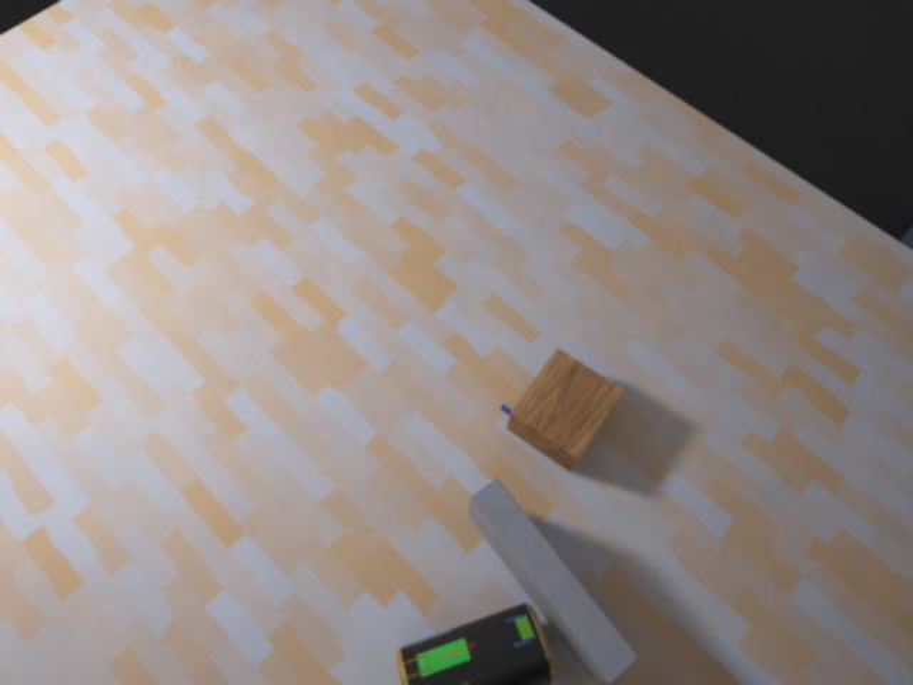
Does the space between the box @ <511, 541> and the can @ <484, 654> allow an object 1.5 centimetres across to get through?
no
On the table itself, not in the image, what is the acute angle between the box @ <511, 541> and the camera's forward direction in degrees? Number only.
37
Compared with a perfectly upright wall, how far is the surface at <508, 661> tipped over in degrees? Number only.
81
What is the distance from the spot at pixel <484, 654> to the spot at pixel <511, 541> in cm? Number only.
9.1
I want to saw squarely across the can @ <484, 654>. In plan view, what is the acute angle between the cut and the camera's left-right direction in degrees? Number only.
72
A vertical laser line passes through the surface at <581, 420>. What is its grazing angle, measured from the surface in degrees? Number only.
90
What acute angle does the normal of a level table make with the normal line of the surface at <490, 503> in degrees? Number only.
0
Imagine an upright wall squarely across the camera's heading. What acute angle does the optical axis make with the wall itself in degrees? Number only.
24
